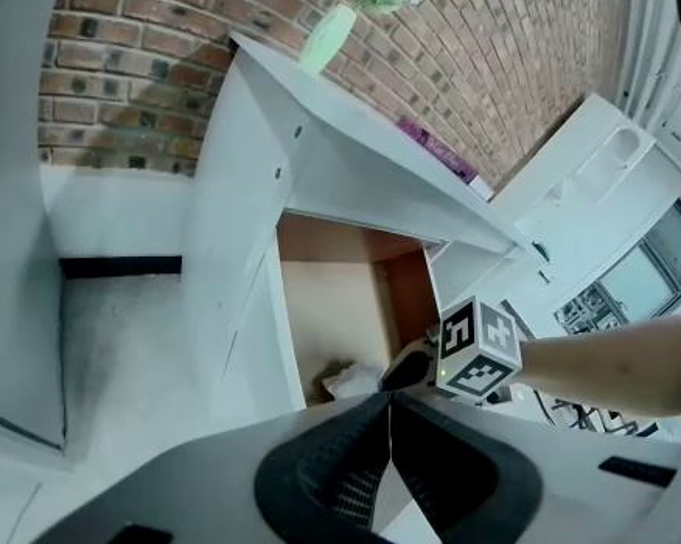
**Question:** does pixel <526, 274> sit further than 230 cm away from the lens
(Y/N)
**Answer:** N

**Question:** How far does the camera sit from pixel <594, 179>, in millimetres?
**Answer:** Pixel <594, 179> sits about 965 mm away.

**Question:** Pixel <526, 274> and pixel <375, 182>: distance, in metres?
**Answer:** Around 1.808 m, point to point.

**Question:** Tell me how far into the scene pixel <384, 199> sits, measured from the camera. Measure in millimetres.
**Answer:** Somewhere near 222 mm.

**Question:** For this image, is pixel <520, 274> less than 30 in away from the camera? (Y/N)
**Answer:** N

